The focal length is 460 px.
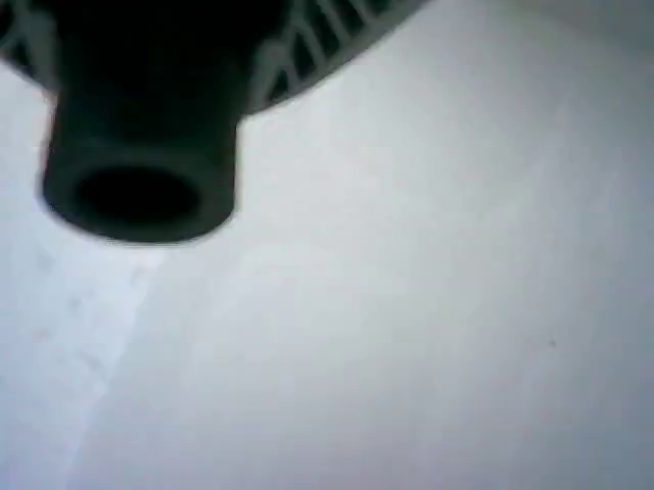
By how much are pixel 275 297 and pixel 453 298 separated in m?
0.098

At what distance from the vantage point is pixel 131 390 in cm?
24.4

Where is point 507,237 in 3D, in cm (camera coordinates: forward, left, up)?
(25.6, -10.2, 0.0)

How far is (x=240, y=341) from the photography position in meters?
0.247

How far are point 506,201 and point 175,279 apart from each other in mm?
181

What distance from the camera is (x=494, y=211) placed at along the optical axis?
0.831ft

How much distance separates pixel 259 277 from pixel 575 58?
8.05 inches

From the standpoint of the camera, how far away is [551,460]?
0.902ft

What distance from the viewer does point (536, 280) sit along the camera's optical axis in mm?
260

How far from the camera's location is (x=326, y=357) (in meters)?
0.253

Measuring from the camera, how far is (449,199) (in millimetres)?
250

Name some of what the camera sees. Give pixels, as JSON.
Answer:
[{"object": "black sleeve", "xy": [138, 164]}]

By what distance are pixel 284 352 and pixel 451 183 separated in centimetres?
12.8

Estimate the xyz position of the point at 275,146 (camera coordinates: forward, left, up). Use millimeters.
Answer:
(237, 23, 47)

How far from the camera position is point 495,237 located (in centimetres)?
25.5
